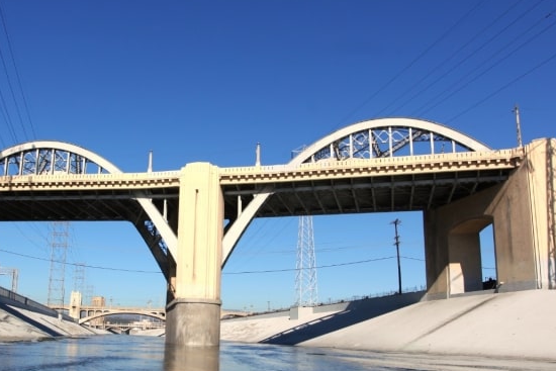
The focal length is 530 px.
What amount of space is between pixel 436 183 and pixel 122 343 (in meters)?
30.7

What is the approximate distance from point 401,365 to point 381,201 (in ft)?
115

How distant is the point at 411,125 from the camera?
2378 inches

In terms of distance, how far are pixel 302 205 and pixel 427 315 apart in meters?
16.6

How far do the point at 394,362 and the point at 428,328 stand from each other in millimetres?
18020

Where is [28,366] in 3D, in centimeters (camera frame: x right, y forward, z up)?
(-713, 1402, -519)

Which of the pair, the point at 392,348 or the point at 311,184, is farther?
the point at 311,184

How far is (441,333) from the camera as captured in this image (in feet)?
128

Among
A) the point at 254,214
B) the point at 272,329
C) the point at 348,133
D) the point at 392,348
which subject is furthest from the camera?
the point at 272,329

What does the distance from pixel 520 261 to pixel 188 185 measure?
89.1 feet

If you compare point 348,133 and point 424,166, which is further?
point 348,133

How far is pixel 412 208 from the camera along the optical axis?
58873 millimetres

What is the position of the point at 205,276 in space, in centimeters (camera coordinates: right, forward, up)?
(-606, 4318, -759)

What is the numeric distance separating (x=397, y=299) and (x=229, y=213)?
20815mm

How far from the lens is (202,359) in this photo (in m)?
23.6

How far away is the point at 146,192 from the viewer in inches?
1912

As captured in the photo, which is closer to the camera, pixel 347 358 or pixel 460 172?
pixel 347 358

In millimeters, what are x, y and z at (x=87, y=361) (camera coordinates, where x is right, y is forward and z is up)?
(-6838, 17896, -6330)

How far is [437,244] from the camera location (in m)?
57.0

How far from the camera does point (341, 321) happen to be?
199 ft

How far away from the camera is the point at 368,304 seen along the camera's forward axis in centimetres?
6320

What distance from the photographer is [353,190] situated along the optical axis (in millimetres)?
50313

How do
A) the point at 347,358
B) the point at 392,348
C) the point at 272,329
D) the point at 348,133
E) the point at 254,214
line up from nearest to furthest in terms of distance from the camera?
the point at 347,358 < the point at 392,348 < the point at 254,214 < the point at 348,133 < the point at 272,329
